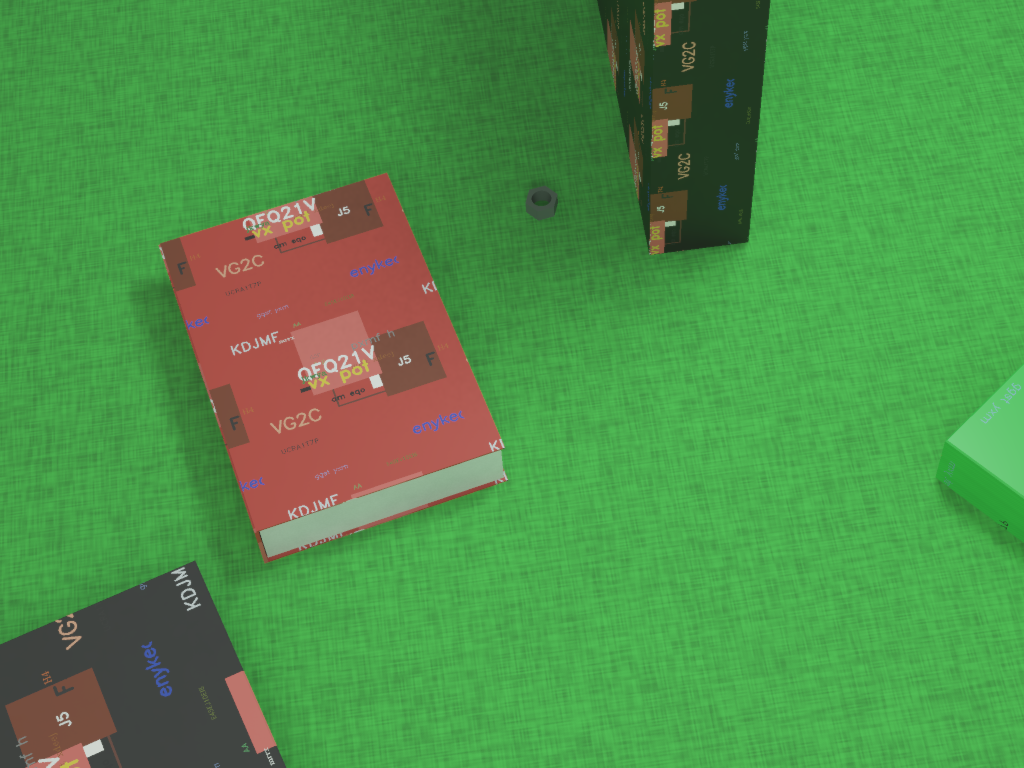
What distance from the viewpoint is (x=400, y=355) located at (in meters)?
0.98

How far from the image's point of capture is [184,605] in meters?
0.91

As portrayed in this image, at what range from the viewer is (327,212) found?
1037 mm

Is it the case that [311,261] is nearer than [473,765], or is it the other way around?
[473,765]

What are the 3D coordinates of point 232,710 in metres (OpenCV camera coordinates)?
(-0.127, 0.148, 0.881)

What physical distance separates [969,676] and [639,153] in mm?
324

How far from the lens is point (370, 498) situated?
37.38 inches

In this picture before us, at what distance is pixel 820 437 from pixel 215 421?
312 mm

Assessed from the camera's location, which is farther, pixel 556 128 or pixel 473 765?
pixel 556 128

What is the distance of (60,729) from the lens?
2.886 ft

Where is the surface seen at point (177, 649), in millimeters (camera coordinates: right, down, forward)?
(-155, 123, 899)

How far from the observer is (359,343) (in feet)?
3.25

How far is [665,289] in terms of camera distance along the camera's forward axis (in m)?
1.04

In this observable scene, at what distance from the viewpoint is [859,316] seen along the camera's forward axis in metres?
1.02

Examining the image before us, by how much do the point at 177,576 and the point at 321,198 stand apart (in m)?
0.23

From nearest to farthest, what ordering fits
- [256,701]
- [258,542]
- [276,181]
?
1. [256,701]
2. [258,542]
3. [276,181]

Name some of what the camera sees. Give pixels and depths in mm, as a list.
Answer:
- book [331,367]: 982 mm

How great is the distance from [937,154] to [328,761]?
1.569ft
